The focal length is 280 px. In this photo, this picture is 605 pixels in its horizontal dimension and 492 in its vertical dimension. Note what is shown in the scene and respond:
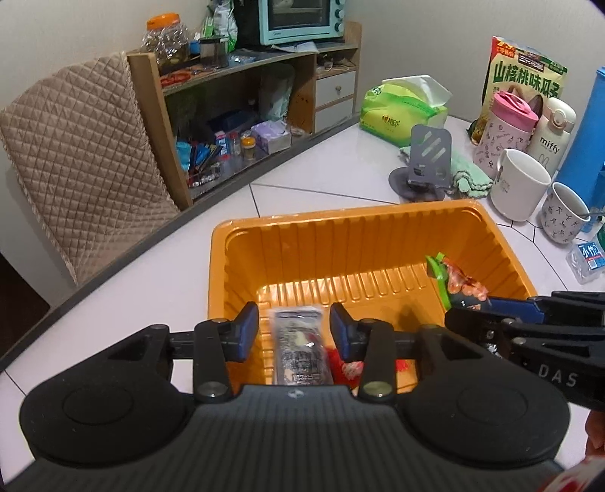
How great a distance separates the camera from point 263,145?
3.230 ft

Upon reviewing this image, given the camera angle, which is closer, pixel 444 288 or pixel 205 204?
pixel 444 288

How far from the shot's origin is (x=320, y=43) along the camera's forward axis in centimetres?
94.3

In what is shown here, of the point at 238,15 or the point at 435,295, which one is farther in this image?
the point at 238,15

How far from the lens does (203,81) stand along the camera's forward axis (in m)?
0.638

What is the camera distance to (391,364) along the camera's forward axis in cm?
7.0

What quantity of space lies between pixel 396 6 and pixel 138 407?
1.280 m

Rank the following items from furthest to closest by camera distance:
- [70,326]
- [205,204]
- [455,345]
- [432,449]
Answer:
[205,204], [70,326], [455,345], [432,449]

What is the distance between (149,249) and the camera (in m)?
0.310

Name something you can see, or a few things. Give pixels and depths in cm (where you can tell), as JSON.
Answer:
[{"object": "clear snack packet", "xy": [300, 346]}, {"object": "red wrapper", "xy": [348, 365]}, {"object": "sausage pouch", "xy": [459, 281], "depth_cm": 16.6}, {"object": "orange tray", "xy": [378, 234], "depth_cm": 25.9}]

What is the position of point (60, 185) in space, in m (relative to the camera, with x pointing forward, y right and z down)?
(0.592, -0.673, -0.154)

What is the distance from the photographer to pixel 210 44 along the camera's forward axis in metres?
0.654

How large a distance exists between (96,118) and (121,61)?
0.570ft

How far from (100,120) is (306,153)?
24.55 inches

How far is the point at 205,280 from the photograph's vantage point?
0.282 m

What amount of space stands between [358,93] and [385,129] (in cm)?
87.2

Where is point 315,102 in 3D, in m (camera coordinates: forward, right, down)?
(1.012, 0.078, -0.534)

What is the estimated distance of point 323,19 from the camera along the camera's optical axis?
88.8 centimetres
